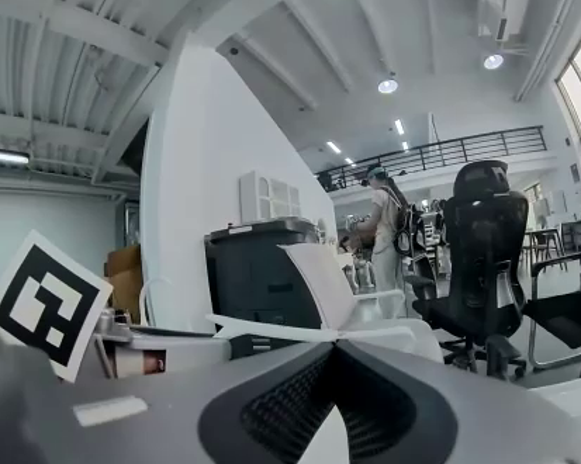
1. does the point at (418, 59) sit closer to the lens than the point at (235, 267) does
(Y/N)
N
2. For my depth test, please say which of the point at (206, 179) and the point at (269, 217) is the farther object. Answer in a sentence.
The point at (269, 217) lies farther out.
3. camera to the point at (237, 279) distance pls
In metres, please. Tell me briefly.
Maybe 1.08 m.
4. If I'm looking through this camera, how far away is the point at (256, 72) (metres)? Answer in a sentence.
The point at (256, 72) sits about 5.13 m away.
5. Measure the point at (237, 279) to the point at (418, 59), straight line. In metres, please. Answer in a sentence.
They're about 6.38 m apart.
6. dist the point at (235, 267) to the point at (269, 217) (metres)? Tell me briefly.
Around 1.59 m, point to point.
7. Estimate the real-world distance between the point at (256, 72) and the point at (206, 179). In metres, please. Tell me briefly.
Around 4.82 m, point to point.
